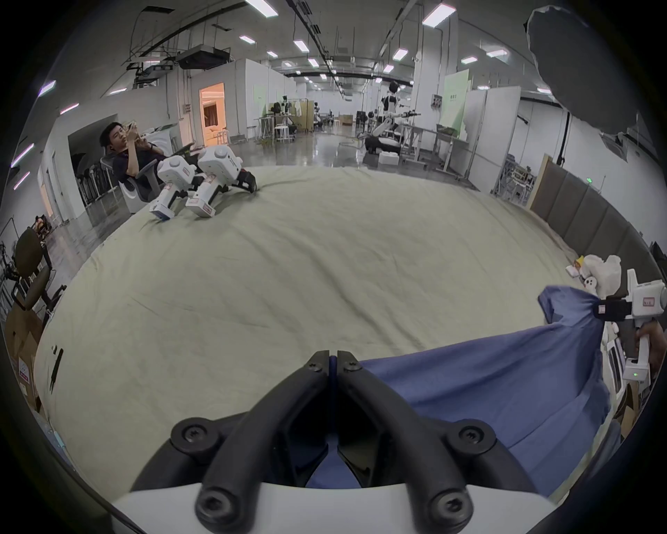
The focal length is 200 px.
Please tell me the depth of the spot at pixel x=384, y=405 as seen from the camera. 2.4 inches
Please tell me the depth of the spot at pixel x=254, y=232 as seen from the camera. 16.1 inches
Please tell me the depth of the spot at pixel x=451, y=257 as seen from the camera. 15.0 inches
